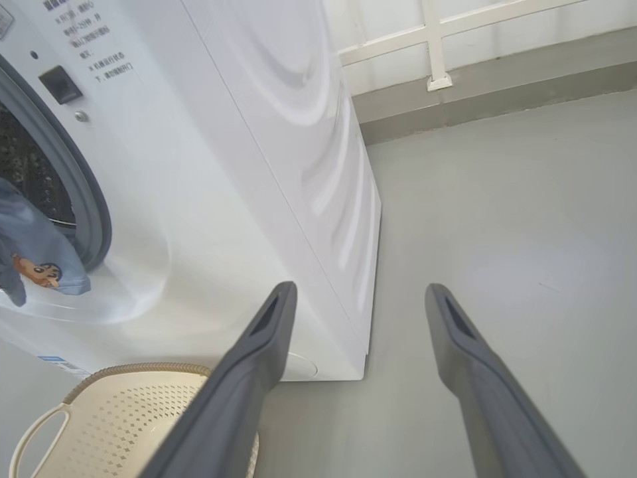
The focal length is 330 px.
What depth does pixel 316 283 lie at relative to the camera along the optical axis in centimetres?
35.6

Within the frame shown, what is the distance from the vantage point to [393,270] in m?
0.60

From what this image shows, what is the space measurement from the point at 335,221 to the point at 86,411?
477mm

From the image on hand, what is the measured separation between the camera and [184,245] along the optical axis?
307 mm

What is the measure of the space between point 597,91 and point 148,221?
39.86 inches

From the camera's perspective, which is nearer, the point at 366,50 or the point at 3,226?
the point at 3,226

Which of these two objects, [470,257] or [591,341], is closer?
[591,341]

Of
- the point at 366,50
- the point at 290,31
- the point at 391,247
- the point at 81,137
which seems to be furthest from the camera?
the point at 366,50

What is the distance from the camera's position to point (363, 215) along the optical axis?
0.57 m

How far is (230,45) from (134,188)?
144 millimetres

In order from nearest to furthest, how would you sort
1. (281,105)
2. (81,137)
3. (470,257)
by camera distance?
(81,137) < (281,105) < (470,257)

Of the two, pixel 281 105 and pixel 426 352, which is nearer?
pixel 281 105

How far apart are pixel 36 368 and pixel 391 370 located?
81.3cm

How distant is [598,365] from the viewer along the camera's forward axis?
361 millimetres

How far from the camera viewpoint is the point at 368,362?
48.9 cm

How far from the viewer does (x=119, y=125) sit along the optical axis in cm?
22.9

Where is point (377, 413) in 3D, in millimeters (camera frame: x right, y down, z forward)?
(81, 237, 432)

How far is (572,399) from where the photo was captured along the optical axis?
349 millimetres

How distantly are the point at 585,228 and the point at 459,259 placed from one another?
213 millimetres

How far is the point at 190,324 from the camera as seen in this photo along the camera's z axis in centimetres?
41.6

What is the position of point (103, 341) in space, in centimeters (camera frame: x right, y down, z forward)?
(-31.7, 15.2, 50.5)

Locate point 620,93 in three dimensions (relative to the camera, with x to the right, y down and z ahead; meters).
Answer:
(0.739, -0.358, 0.705)

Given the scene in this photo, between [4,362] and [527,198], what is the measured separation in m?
1.28
